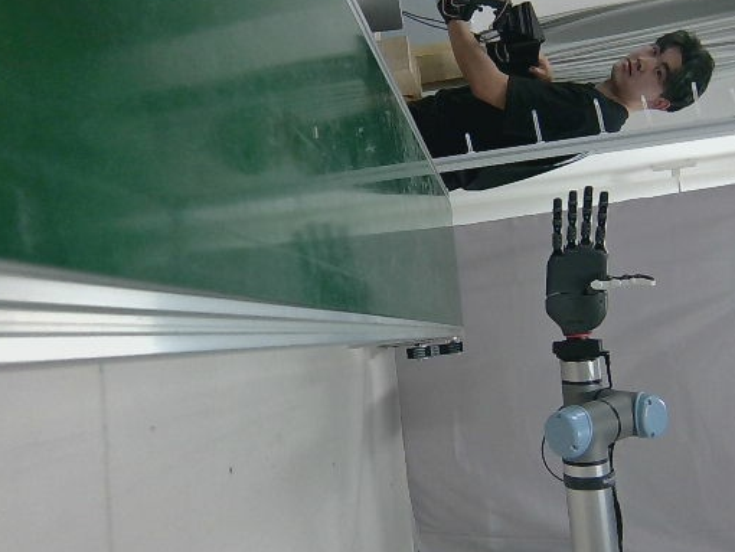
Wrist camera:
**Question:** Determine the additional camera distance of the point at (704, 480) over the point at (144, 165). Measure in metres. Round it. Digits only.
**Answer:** 1.3

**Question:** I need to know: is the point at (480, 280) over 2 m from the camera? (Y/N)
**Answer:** N

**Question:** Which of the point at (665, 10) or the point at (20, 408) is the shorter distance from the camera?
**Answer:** point at (20, 408)

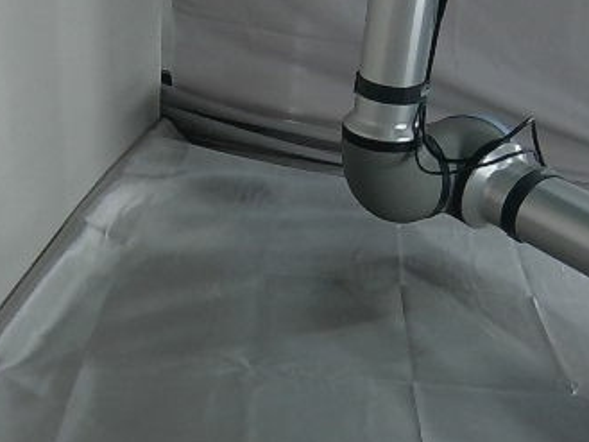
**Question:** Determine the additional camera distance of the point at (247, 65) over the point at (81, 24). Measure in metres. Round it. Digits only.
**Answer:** 0.4

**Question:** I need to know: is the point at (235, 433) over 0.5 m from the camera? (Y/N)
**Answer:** Y

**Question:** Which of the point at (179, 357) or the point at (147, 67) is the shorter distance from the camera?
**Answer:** point at (179, 357)

